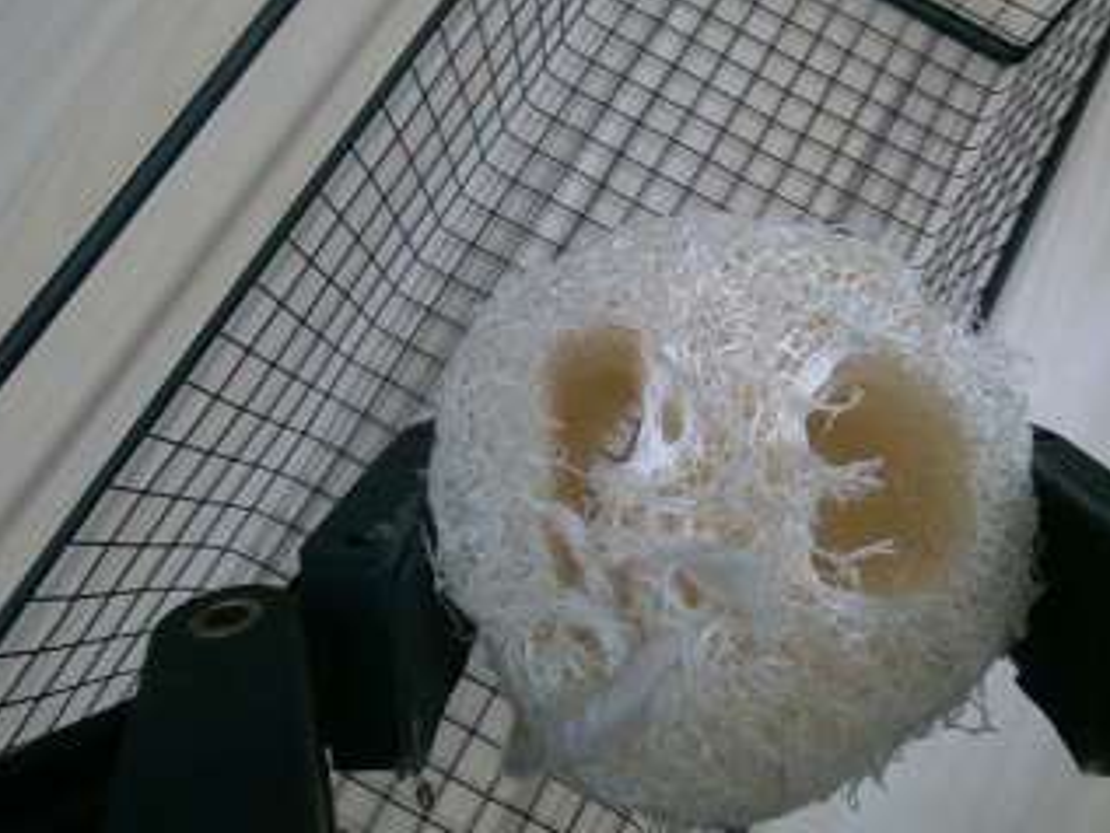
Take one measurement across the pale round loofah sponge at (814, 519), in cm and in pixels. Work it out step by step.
Real span ≈ 6.2 cm
Edge pixels: (439, 519), (1034, 519)
Span in pixels = 1034 − 439 = 595 px
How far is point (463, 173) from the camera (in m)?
0.251
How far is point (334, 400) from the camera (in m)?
0.235
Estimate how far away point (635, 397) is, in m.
0.080
